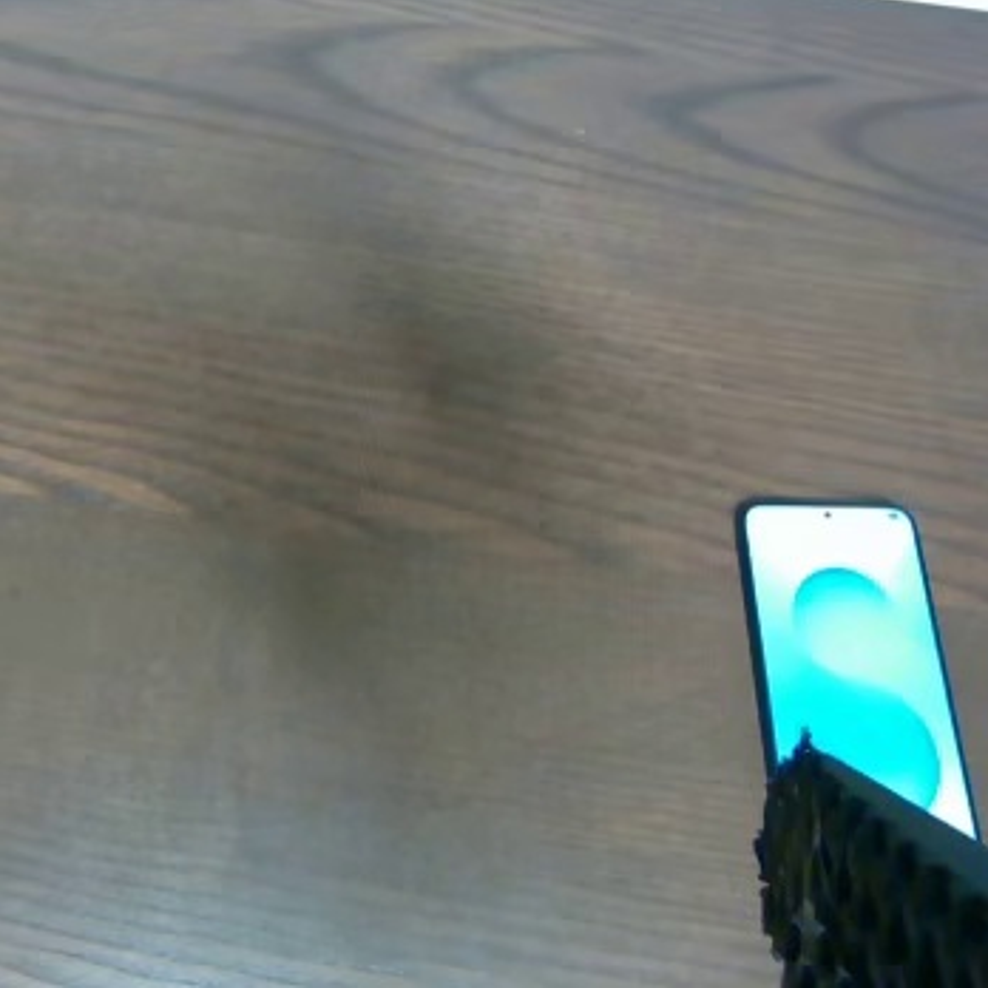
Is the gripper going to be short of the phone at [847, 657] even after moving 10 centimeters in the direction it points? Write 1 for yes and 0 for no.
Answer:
1
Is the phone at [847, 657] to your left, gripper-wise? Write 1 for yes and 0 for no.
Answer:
0
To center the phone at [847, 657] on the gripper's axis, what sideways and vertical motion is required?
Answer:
right 19.2 centimeters; down 15.3 centimeters
